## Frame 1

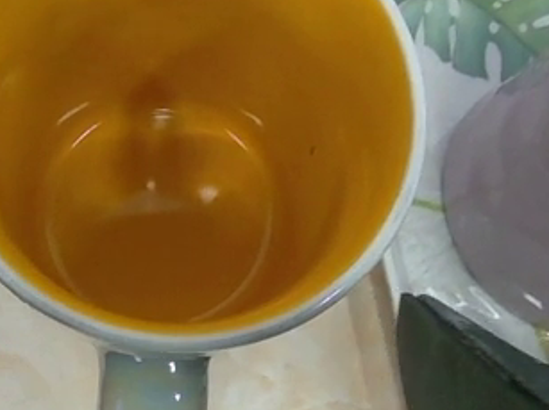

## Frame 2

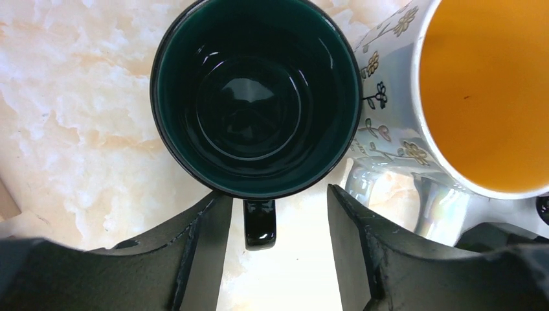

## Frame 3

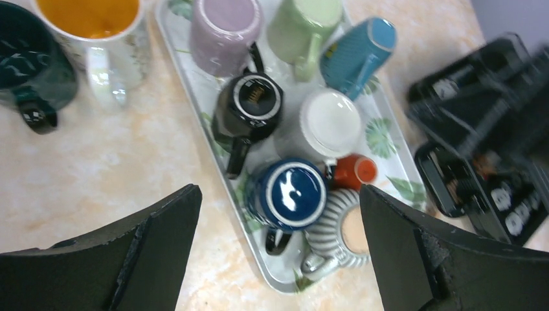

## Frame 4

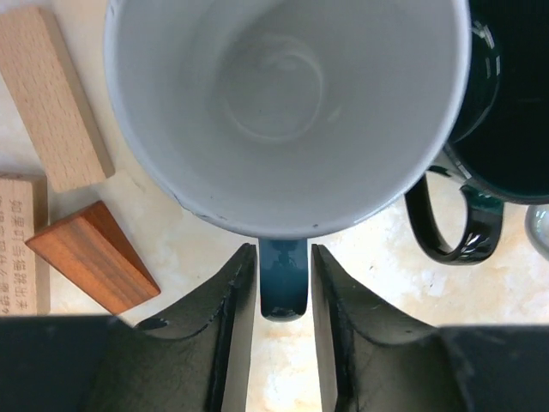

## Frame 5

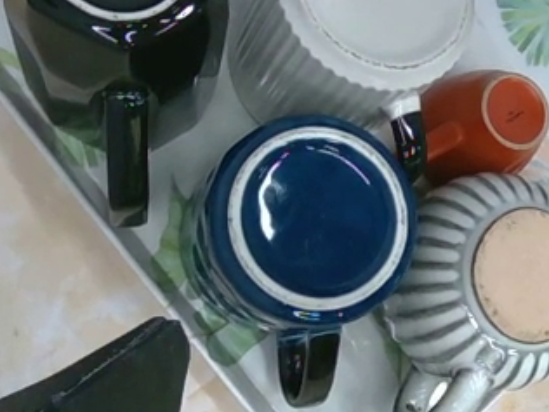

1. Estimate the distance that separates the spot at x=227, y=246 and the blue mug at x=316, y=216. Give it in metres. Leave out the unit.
0.036
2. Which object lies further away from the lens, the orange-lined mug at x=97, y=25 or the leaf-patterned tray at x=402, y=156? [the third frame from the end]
leaf-patterned tray
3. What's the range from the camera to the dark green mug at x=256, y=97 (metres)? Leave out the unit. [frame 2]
0.154
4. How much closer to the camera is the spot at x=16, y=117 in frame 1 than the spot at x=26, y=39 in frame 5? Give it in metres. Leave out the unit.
0.103
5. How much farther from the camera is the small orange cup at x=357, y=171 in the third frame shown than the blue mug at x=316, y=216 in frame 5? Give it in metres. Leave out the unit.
0.092
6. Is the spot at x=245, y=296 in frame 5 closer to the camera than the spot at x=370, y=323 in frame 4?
No
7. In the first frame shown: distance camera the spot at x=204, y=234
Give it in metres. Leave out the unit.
0.240
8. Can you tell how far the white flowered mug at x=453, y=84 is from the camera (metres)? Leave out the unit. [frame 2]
0.171
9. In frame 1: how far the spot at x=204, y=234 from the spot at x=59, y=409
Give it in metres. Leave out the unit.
0.070
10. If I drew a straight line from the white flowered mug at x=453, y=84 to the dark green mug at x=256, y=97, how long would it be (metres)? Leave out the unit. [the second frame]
0.122
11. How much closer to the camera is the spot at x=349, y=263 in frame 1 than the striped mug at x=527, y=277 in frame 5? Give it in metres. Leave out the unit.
0.174
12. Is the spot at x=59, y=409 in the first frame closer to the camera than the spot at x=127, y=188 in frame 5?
Yes
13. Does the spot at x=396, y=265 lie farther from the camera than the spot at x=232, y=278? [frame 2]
No
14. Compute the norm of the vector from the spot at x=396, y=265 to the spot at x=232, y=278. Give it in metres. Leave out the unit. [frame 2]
0.175
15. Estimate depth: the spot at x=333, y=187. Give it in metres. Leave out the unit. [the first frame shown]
0.178
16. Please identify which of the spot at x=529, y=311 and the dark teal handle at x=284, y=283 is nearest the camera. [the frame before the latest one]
dark teal handle at x=284, y=283
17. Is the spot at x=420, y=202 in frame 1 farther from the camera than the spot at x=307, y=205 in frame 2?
Yes
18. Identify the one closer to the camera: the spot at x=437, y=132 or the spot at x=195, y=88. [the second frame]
spot at x=195, y=88
